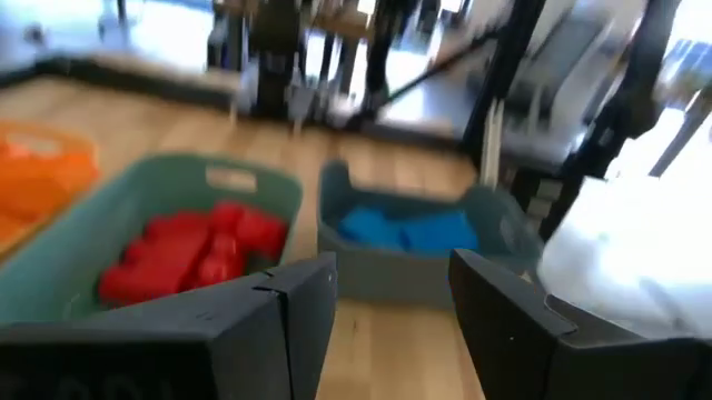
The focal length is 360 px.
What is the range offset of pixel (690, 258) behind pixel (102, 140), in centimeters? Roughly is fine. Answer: Pixel (690, 258) sits 194 cm further back.
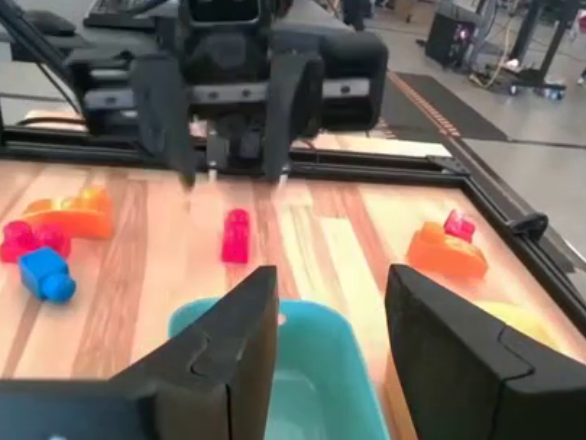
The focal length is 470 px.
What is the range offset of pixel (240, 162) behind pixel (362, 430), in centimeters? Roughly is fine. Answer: Pixel (240, 162) sits 37 cm further back.
